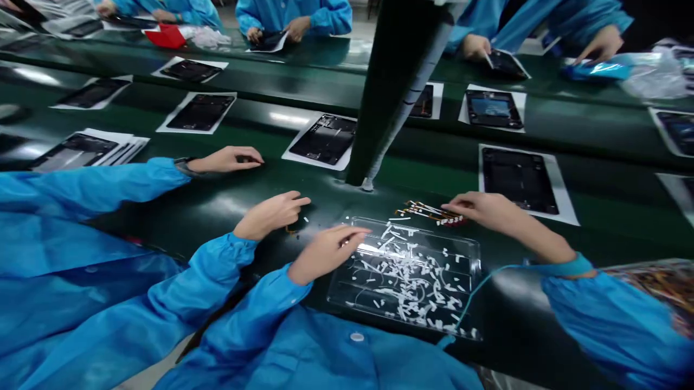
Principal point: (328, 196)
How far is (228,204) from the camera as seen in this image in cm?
45.1

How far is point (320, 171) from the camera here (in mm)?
465

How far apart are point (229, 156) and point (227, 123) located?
1.008 feet

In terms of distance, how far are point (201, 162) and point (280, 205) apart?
255 mm

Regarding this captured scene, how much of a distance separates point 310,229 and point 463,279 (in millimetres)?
340

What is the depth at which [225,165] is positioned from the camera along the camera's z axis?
406 mm

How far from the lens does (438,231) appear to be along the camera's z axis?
0.38 m

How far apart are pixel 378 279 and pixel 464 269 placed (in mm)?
180

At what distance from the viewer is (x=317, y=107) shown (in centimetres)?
59.8

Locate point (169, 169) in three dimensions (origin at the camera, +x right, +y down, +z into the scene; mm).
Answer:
(-359, -80, 380)

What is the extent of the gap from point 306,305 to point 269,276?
0.13 m

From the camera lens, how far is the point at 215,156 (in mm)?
398

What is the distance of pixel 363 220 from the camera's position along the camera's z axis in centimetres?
39.7

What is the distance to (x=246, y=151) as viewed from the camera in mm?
425

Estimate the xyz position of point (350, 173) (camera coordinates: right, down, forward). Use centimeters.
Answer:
(4.9, -6.5, 37.6)

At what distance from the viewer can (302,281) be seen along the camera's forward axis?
26.0 centimetres

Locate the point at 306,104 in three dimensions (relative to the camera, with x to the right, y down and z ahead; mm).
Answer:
(-83, -441, 617)

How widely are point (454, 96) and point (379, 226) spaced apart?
2.347ft
